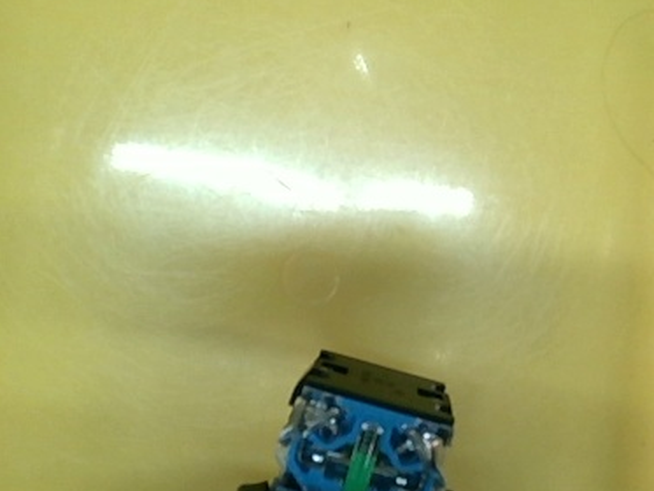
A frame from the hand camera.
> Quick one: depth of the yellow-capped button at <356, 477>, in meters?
In this image, the depth of the yellow-capped button at <356, 477> is roughly 0.141 meters.
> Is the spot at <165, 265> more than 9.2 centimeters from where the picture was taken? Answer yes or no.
Yes
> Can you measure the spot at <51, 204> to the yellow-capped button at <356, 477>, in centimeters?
Measured in 3D, the distance from the spot at <51, 204> to the yellow-capped button at <356, 477> is 11.8 centimeters.
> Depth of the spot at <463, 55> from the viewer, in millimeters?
Measured from the camera, the spot at <463, 55> is 196 millimeters away.
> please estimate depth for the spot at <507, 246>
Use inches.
From the viewpoint of this photo, the spot at <507, 246> is 7.7 inches away.
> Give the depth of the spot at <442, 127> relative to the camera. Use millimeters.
The z-distance from the camera to the spot at <442, 127> is 196 millimeters.
